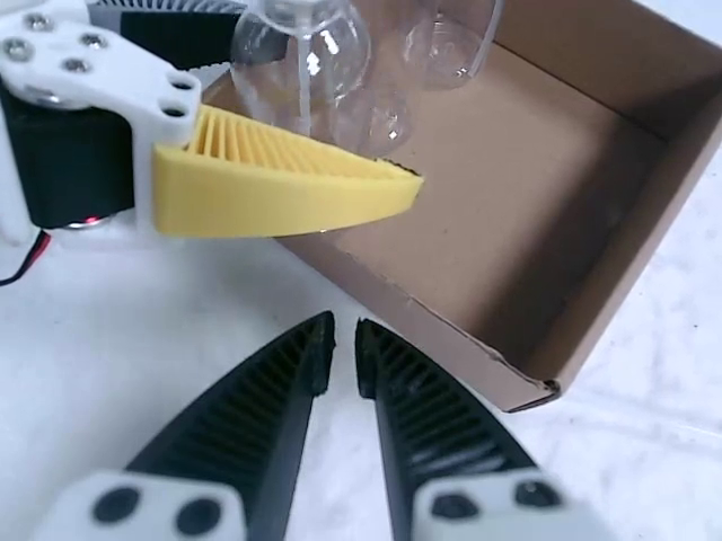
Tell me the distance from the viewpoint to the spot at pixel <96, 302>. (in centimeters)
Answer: 21.0 centimeters
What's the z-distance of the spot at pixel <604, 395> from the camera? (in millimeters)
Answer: 203 millimeters
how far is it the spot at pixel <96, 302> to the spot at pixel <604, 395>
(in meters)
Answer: 0.209 meters
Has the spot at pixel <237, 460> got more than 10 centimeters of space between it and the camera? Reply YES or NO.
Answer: NO
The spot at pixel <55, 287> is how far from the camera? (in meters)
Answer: 0.212 meters
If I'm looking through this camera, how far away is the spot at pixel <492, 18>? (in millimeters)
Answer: 242 millimeters
